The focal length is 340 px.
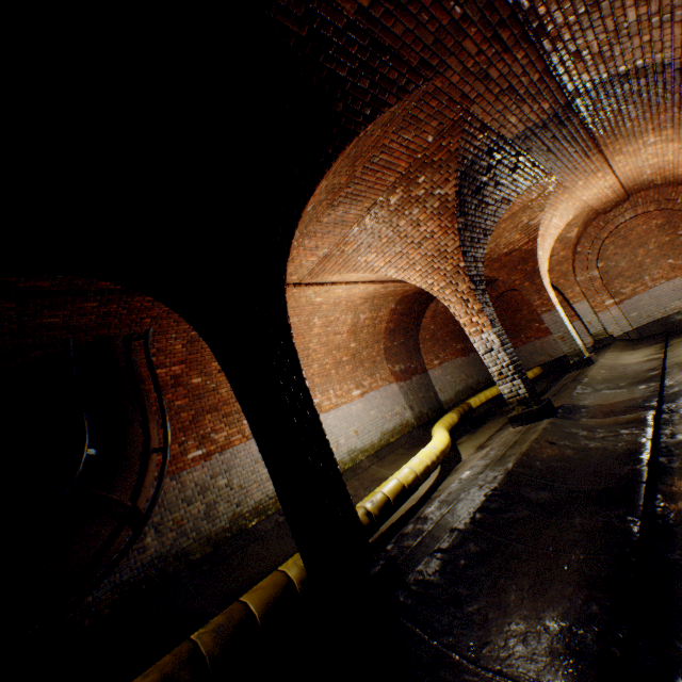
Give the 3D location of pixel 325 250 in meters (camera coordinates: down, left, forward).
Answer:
(-1.69, 0.29, 6.41)

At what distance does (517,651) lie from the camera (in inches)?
82.7

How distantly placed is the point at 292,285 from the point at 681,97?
7.19 m

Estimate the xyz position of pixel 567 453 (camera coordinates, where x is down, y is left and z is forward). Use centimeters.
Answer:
(152, -306, 460)

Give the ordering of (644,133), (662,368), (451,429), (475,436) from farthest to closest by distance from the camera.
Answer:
(451,429) > (475,436) > (662,368) > (644,133)

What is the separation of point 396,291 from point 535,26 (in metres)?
6.97

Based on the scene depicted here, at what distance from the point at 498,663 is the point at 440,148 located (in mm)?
5546

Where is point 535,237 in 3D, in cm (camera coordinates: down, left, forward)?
(-288, -539, 945)

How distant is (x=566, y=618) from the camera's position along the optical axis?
7.25 ft

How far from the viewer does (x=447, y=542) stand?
315 cm

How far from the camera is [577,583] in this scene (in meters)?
2.46

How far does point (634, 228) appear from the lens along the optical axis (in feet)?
40.6

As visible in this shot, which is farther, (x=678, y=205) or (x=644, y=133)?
(x=678, y=205)

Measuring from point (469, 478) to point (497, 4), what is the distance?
5228 millimetres

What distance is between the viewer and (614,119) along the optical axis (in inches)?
244

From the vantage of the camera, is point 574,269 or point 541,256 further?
point 574,269

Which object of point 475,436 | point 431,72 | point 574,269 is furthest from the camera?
point 574,269

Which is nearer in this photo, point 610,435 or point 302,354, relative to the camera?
point 610,435

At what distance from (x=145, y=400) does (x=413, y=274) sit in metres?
5.42

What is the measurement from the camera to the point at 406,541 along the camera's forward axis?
3.57 meters

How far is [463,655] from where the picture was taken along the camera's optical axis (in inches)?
85.2

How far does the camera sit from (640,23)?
3.88m

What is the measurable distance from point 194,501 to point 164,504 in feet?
1.74
